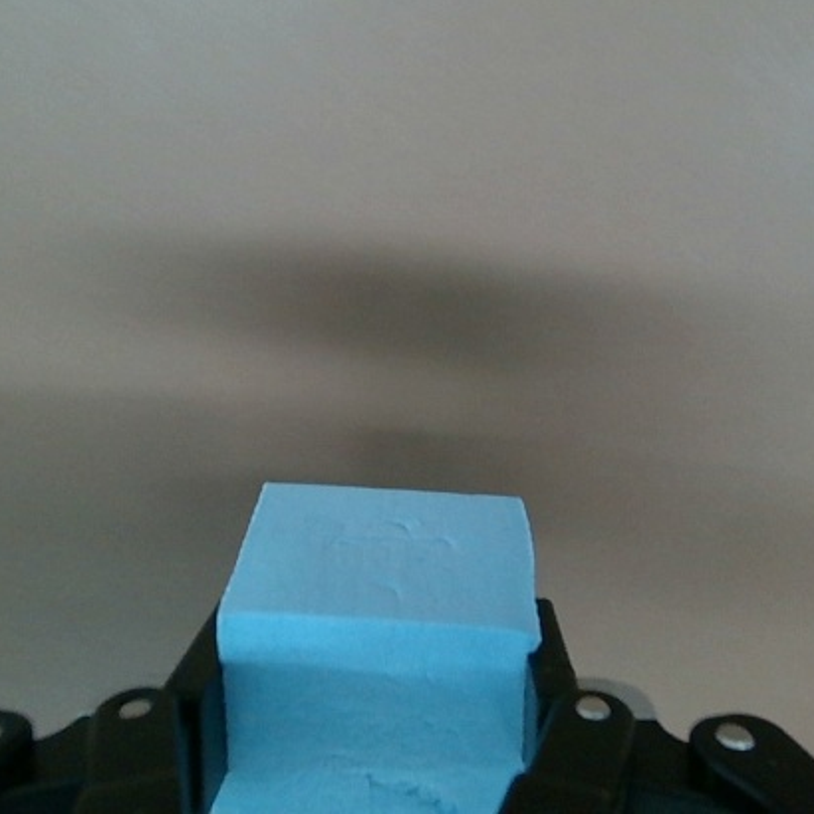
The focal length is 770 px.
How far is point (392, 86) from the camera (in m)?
0.25
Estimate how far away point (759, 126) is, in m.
0.27
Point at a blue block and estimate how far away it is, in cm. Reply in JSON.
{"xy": [376, 626], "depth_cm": 12.9}
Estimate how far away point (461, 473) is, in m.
0.29
